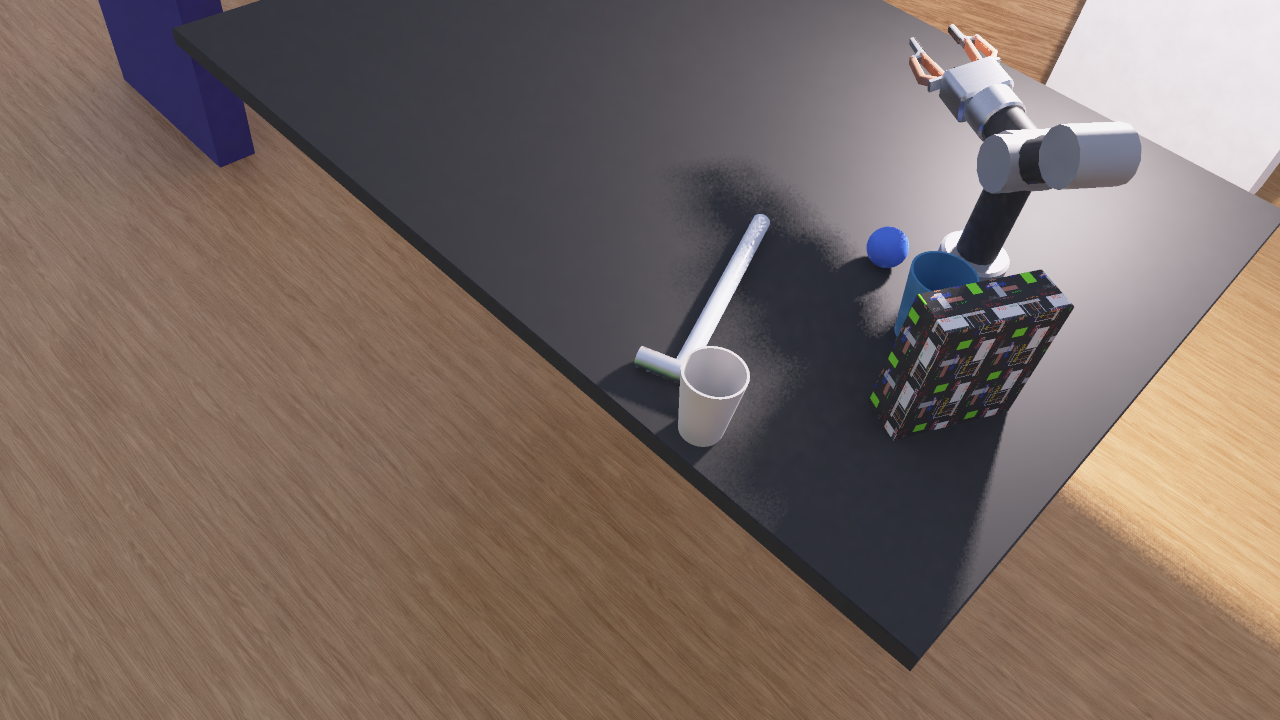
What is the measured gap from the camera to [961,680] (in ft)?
6.266

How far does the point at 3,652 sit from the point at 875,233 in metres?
1.677

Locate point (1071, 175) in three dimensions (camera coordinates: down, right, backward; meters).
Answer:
(-0.204, 0.478, -1.071)

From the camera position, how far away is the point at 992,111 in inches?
49.33

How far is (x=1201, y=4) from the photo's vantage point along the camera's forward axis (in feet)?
8.682

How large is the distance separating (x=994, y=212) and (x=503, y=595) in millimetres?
1190

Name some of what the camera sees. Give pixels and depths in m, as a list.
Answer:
- ball (887, 247): 1.298 m
- box (967, 352): 1.042 m

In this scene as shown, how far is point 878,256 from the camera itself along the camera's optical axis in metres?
1.308

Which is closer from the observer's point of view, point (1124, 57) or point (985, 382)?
point (985, 382)

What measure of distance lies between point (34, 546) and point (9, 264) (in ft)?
2.753

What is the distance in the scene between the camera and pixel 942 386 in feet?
3.543

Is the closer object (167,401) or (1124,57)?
(167,401)

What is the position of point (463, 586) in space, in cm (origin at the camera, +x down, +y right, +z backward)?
(45.1, -35.1, -192.4)

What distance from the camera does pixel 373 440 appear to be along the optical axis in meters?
2.130

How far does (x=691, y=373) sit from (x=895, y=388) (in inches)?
9.38

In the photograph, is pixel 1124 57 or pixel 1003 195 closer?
pixel 1003 195

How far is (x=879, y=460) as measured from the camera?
1115 millimetres

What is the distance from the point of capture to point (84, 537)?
1903 mm
